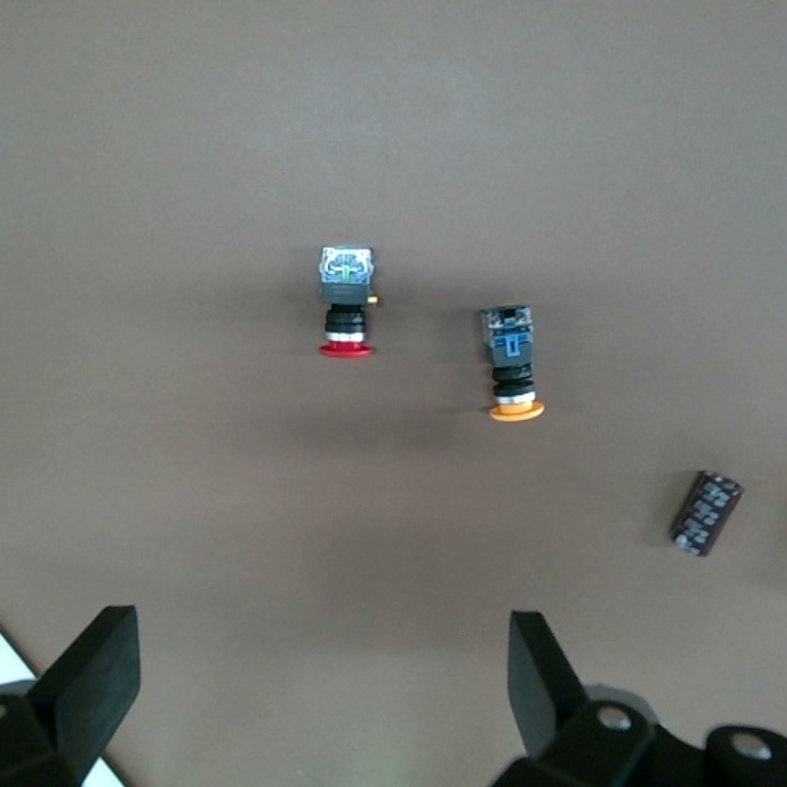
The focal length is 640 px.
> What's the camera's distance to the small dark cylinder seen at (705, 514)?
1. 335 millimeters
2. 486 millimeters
2
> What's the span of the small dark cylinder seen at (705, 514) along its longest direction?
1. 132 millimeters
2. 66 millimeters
2
